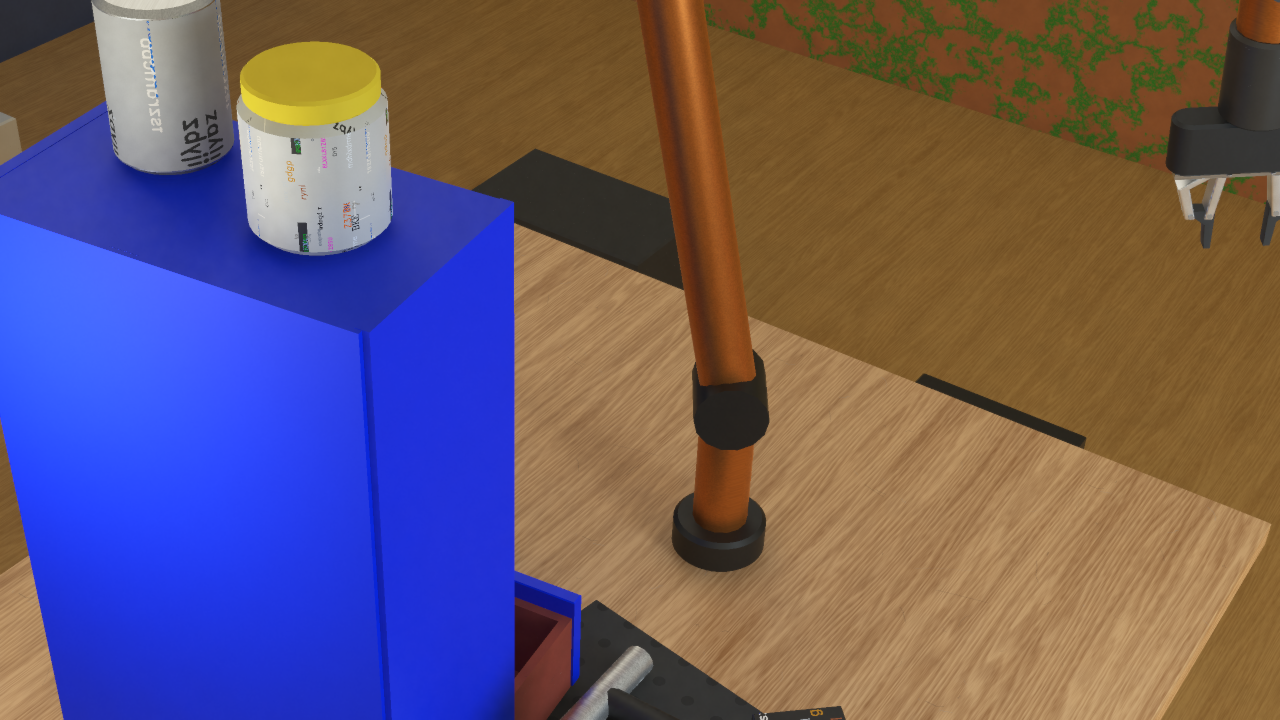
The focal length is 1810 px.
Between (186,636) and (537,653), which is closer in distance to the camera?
(186,636)

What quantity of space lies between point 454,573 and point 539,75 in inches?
135.25

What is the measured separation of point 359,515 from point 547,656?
0.41 metres

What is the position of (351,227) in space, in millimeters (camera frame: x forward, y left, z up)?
(1039, 165, 76)

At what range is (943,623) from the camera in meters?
1.61

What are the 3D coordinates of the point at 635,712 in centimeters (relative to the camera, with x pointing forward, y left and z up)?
(147.7, 0.4, -28.7)

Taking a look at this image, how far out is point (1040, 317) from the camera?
12.211ft

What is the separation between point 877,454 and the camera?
180.4cm

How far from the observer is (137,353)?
108.1 centimetres

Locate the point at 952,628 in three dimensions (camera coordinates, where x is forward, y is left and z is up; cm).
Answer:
(160.6, -27.7, -23.8)

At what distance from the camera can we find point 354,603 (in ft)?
3.65

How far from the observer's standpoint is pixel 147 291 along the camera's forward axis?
1047 mm

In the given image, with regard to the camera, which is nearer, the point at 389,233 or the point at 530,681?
the point at 389,233

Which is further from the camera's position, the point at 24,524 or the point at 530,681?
the point at 530,681

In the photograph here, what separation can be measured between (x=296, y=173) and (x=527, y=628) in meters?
0.59

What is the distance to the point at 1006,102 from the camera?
4.39 metres

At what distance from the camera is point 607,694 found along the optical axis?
1.49 metres

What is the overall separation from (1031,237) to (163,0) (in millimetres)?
3129

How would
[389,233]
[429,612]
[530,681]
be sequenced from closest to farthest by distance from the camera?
[389,233], [429,612], [530,681]

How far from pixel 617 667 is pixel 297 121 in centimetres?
66.9

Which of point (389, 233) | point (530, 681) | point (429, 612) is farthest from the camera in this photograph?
point (530, 681)

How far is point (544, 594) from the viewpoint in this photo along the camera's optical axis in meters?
1.47

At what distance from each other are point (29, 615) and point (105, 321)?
591mm
